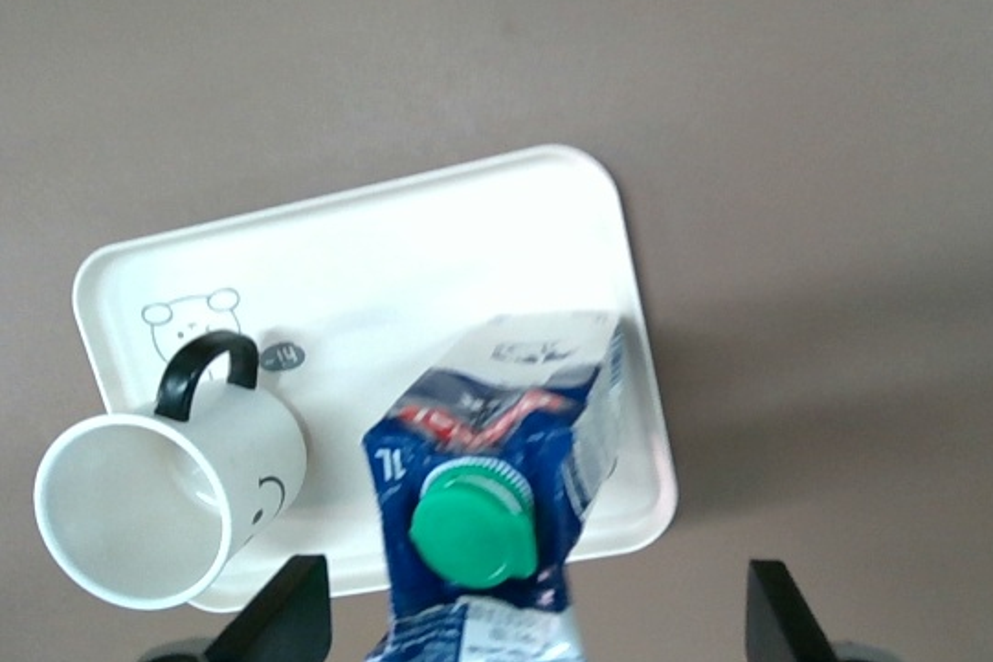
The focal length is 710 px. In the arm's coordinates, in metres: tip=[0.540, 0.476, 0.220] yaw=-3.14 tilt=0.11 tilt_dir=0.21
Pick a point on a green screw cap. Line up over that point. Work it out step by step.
Green screw cap: at (472, 523)
Where the gripper would land: (568, 506)
Gap right in the picture ≈ -0.024 m
Gap up in the picture ≈ 0.001 m
Picture right, in the arm's axes = (cos(yaw), sin(yaw)) = (cos(-3.14), sin(-3.14)) = (-1.000, -0.002)
Picture up, in the arm's axes = (-sin(yaw), cos(yaw)) = (0.002, -1.000)
Move = gap right × picture right + gap up × picture up = -0.024 × (-1.000, -0.002) + 0.001 × (0.002, -1.000) = (0.024, -0.001) m
Target = tip + move = (0.540, 0.476) + (0.024, -0.001) = (0.564, 0.475) m
Distance to move = √(0.024² + (-0.001)²) = 0.024 m
Lined up already (within 0.02 m)? 0.024 ≥ 0.02, so no
